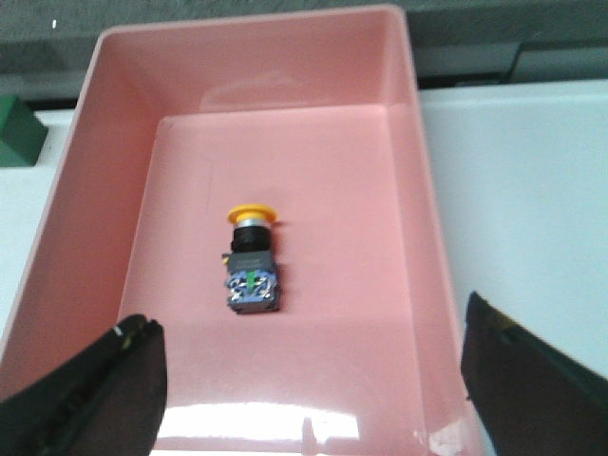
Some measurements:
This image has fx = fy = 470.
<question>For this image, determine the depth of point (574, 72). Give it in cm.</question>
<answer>42.6 cm</answer>
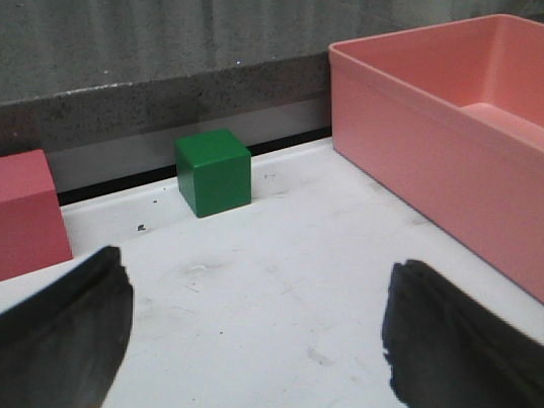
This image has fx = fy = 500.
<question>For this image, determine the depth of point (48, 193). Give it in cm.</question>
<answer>32.2 cm</answer>
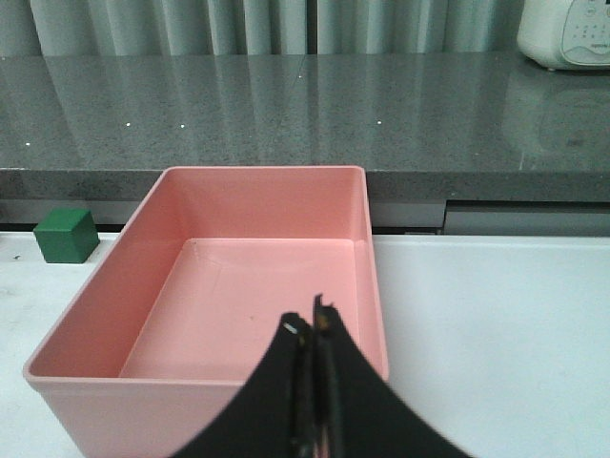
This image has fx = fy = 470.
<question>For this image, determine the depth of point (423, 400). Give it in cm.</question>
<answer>39.7 cm</answer>
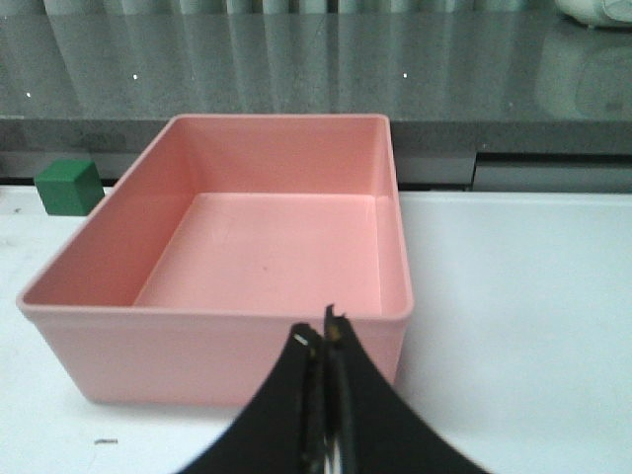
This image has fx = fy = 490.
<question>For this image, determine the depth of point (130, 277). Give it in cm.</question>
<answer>42.5 cm</answer>
